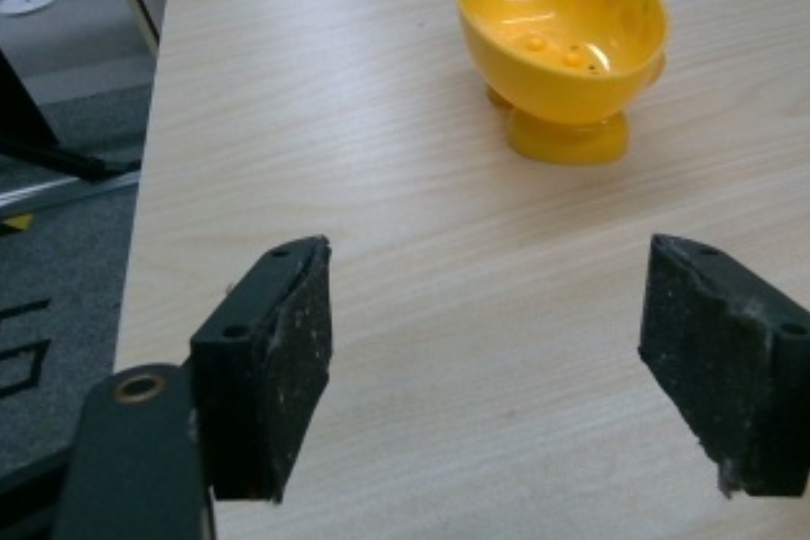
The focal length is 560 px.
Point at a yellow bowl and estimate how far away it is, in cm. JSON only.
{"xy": [564, 34], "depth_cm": 24.8}
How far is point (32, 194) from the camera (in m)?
1.013
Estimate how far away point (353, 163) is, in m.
0.242
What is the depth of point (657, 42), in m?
0.202
